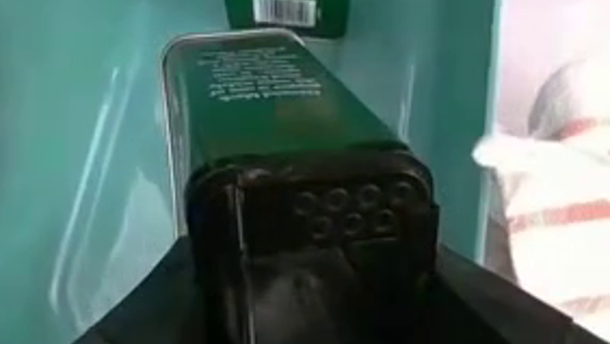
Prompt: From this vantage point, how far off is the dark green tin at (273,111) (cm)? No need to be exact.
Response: About 10 cm.

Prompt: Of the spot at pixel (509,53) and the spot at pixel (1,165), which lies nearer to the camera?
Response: The spot at pixel (1,165).

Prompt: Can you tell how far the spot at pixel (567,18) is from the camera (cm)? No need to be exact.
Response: About 36 cm.

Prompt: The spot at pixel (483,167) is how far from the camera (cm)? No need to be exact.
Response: About 23 cm.

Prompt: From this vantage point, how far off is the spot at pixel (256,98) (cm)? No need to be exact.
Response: About 11 cm.

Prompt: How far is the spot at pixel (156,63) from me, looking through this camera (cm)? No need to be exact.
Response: About 34 cm.

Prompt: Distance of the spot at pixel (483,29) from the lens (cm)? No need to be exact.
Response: About 26 cm.

